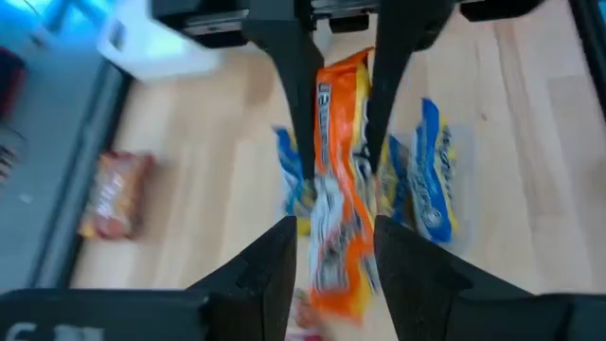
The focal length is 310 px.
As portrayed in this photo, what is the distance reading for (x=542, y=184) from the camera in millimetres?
352

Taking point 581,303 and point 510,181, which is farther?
point 510,181

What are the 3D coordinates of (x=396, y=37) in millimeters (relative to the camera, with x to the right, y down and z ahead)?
(40, -60, 135)

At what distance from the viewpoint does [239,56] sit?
0.540 metres

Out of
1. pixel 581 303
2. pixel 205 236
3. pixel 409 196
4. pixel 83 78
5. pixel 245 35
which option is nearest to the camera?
pixel 581 303

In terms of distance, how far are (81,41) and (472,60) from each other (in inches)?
103.73

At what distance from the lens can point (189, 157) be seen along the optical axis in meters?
0.489

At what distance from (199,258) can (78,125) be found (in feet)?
6.405

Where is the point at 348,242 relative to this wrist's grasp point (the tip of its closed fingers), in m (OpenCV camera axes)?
(0.010, 0.013, 0.031)

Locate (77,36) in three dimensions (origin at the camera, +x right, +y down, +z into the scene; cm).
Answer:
(-165.5, -99.3, 219.5)

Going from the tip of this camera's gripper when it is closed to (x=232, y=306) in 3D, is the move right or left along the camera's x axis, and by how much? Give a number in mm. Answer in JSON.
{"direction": "left", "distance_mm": 21}

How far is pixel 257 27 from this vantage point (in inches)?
5.77

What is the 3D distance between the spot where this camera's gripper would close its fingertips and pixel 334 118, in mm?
62

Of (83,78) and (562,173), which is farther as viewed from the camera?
(83,78)

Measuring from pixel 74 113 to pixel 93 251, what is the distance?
6.223 feet

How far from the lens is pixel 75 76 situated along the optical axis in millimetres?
2038

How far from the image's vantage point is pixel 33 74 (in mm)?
2159

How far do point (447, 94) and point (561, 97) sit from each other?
13.2 centimetres

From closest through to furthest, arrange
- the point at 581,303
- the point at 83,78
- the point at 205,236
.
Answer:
1. the point at 581,303
2. the point at 205,236
3. the point at 83,78

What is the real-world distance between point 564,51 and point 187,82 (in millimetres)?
572

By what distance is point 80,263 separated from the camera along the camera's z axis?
47.0 centimetres

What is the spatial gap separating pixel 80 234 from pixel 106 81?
29.7cm

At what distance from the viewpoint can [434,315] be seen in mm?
65

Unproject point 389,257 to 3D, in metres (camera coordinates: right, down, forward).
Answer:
(0.024, 0.024, 0.089)

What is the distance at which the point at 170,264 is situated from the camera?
433mm

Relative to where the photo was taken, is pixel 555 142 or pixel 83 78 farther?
pixel 83 78

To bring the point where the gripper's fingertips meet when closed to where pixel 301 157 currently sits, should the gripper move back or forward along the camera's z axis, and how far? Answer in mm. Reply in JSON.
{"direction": "forward", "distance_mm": 52}
